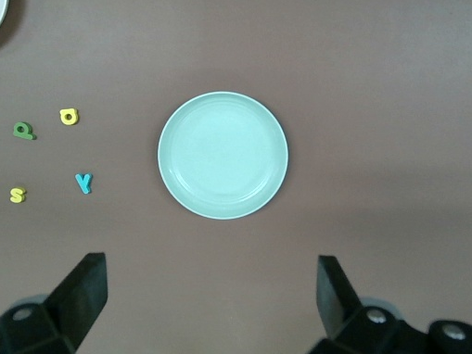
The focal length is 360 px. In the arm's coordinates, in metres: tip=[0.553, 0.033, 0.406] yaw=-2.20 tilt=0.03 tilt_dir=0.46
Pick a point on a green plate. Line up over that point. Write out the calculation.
Green plate: pixel (223, 155)
Where the gripper would land: (237, 145)
Gap right in the image ≈ -0.023 m
Gap up in the image ≈ -0.016 m
Image right, in the arm's axes = (cos(yaw), sin(yaw)) = (cos(-2.20), sin(-2.20)) = (-0.589, -0.808)
Image up, in the arm's axes = (-sin(yaw), cos(yaw)) = (0.808, -0.589)
Move = gap right × image right + gap up × image up = -0.023 × (-0.589, -0.808) + (-0.016) × (0.808, -0.589) = (0.001, 0.028) m
New position = tip + move = (0.553, 0.033) + (0.001, 0.028) = (0.554, 0.061) m
Distance to move = √(0.001² + 0.028²) = 0.028 m
Lined up before moving (within 0.02 m)? 0.028 ≥ 0.02, so no
